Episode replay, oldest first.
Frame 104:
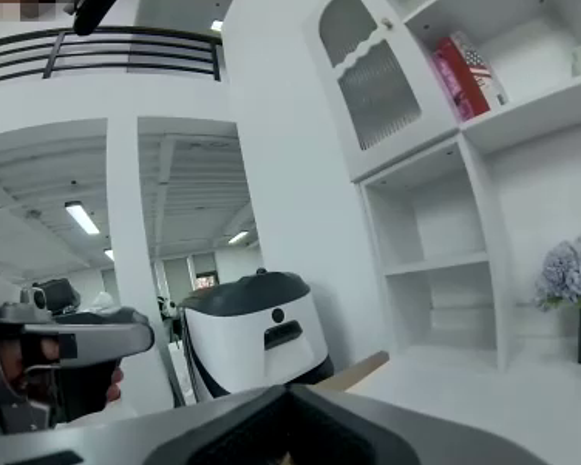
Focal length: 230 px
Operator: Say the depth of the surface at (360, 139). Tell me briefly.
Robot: I'd estimate 585 millimeters.
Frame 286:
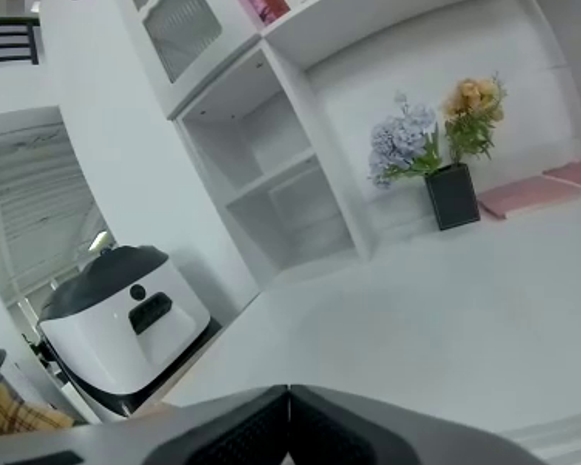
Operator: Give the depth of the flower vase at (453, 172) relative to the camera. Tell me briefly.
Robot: The camera is 400 millimeters from the flower vase at (453, 172).
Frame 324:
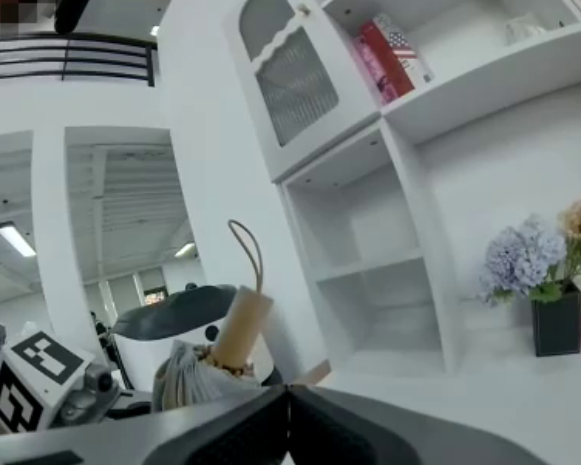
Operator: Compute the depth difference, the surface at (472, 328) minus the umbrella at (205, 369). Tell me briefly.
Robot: Something like 332 millimeters.
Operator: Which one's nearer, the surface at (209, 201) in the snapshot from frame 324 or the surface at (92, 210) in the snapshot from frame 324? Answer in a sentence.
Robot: The closer one is the surface at (209, 201) in the snapshot from frame 324.
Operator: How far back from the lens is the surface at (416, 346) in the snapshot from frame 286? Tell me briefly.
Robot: 206 millimeters, roughly.
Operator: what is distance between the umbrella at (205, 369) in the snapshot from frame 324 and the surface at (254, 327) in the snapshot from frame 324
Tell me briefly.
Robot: Roughly 47 millimeters in a straight line.
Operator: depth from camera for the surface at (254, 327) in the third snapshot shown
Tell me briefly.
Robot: 163 millimeters from the camera.
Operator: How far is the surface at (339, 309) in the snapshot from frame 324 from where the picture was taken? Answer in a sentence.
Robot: The camera is 566 millimeters from the surface at (339, 309) in the snapshot from frame 324.
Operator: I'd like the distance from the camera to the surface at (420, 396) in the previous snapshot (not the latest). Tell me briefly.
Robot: I'd estimate 150 millimeters.
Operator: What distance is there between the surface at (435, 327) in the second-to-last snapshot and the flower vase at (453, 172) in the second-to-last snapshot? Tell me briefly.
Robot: approx 328 millimeters
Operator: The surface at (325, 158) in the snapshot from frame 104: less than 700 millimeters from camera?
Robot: No
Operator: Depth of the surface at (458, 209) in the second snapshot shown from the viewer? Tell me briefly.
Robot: 415 millimeters.
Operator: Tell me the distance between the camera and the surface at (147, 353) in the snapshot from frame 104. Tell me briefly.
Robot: 618 millimeters, roughly.
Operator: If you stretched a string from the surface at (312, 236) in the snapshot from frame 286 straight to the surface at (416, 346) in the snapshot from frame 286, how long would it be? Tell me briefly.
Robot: Close to 547 millimeters.
